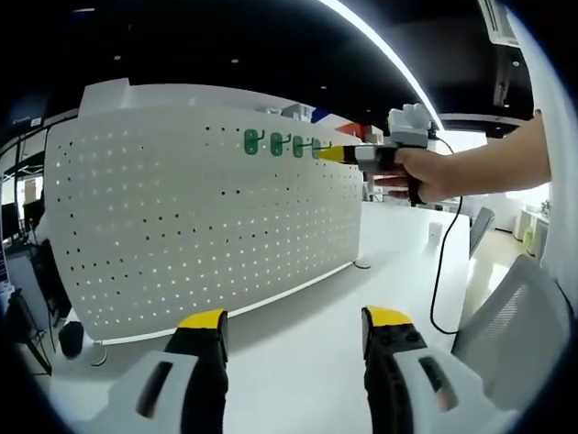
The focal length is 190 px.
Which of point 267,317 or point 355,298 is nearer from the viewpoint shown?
point 267,317

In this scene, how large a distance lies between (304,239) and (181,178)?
27.5 cm

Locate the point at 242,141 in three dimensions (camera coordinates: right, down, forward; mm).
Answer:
(-77, -124, 298)

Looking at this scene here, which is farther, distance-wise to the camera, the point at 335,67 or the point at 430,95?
the point at 430,95

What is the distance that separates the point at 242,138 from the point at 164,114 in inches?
5.40

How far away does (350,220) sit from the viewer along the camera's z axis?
51.7cm

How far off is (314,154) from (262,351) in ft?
1.263

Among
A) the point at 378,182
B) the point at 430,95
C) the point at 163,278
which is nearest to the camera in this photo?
the point at 163,278

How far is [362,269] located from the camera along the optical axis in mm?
519

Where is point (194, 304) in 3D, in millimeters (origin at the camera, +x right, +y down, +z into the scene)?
(-165, 149, 282)

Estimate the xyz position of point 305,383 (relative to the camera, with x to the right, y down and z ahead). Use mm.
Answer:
(21, 218, 186)

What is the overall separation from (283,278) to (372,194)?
3983 millimetres

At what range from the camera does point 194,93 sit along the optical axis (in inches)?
85.48

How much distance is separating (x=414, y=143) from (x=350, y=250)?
1.209 ft

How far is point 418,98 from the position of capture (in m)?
2.951

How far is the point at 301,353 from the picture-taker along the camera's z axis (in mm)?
242

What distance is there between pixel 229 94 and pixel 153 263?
122.21 inches

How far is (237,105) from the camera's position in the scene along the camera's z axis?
103.00 inches

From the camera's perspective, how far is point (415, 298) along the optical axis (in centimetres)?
34.1

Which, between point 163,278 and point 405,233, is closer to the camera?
point 163,278

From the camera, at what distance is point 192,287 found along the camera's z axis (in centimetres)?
27.9

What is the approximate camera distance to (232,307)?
0.331 metres

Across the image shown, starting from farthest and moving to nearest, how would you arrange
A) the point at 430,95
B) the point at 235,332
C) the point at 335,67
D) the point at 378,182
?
the point at 430,95 → the point at 335,67 → the point at 378,182 → the point at 235,332
